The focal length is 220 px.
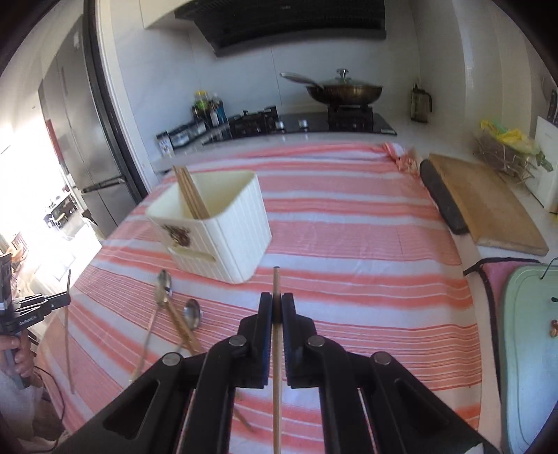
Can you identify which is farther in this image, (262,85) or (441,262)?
(262,85)

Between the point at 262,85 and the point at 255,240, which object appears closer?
the point at 255,240

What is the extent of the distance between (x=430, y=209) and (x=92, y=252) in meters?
3.90

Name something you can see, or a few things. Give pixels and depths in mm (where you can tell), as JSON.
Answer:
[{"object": "green tray", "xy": [530, 349]}, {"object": "dark roll", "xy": [443, 199], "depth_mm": 317}, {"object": "wooden cutting board", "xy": [485, 206]}, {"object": "wok", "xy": [345, 91], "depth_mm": 595}]

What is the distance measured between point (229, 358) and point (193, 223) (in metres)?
0.21

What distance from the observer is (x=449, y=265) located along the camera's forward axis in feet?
0.85

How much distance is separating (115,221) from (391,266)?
157.7cm

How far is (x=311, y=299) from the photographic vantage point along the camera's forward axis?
28.2cm

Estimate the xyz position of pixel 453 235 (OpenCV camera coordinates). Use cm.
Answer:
(31.5, -1.1, 28.2)

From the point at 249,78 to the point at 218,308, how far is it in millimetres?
1224

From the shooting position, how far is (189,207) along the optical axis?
35.8cm

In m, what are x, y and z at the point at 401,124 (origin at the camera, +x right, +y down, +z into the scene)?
(0.543, -0.504, 0.705)

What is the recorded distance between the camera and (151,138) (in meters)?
0.80

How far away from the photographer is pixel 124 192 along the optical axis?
36.70 inches

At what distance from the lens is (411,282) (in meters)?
0.26

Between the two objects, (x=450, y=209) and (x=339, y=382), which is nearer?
(x=339, y=382)

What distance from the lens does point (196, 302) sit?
279mm

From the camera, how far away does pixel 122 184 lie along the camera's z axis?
2.910ft
